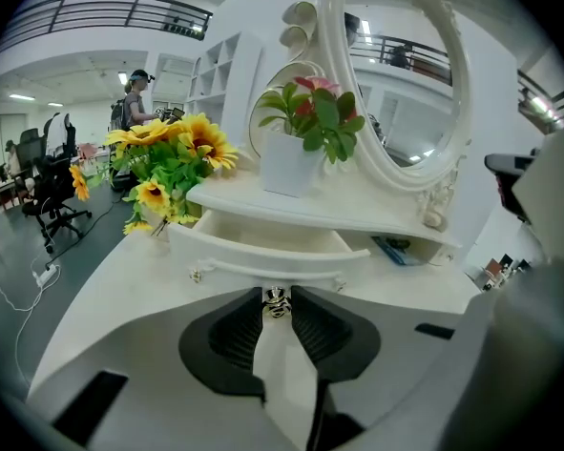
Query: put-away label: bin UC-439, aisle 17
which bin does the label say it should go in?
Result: UC-439
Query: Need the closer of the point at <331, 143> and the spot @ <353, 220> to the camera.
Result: the point at <331, 143>
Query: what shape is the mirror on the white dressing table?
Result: oval
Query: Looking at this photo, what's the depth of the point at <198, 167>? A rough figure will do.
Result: 0.15 meters
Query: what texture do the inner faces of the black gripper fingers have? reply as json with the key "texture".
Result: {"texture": "ridged"}
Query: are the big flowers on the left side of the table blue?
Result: no, they're yellow
